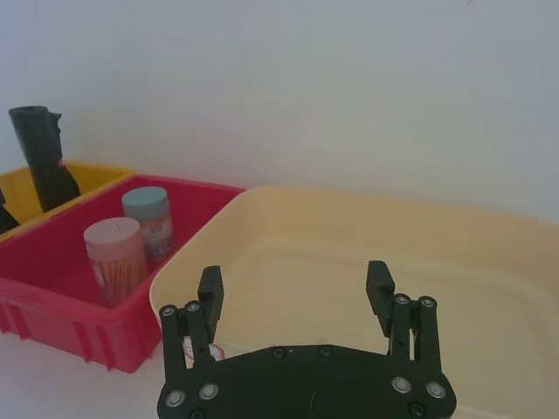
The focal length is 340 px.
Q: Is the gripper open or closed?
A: Open
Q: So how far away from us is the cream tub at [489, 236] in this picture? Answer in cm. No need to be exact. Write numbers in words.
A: Thirty-five centimetres
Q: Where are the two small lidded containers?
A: They are next to each other in the red bin.
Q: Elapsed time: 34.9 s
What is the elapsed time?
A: The elapsed time is 34.9 s.
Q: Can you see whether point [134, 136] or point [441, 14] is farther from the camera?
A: Point [134, 136]
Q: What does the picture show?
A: A black gripper is in front of a cream tub, with a red bin holding two small containers and a yellow bin to the left, against a pale wall.
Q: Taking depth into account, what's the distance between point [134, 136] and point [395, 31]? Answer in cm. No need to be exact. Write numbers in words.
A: Thirty-six centimetres
